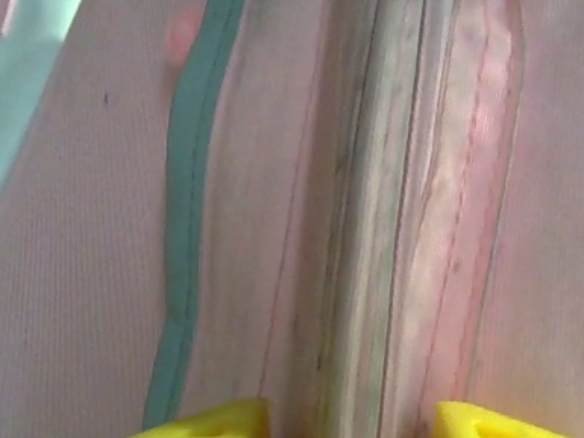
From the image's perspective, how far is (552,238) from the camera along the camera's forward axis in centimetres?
9.9

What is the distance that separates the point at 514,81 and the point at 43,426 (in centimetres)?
12.5

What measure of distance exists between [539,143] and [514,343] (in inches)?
1.42

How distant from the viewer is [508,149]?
0.106 m

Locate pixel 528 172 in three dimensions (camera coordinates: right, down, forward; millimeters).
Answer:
(42, -8, 104)

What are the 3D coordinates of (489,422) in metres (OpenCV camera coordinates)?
(0.027, 0.028, 0.081)

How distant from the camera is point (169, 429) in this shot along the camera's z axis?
82mm

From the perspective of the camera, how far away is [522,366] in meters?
0.095

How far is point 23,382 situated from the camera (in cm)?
14.4

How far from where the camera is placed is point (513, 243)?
101 millimetres

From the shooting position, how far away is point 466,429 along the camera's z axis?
0.079 meters

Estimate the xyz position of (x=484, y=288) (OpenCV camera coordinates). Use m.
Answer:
(0.033, 0.012, 0.099)

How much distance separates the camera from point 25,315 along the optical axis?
148 millimetres

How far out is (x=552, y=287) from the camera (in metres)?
0.096
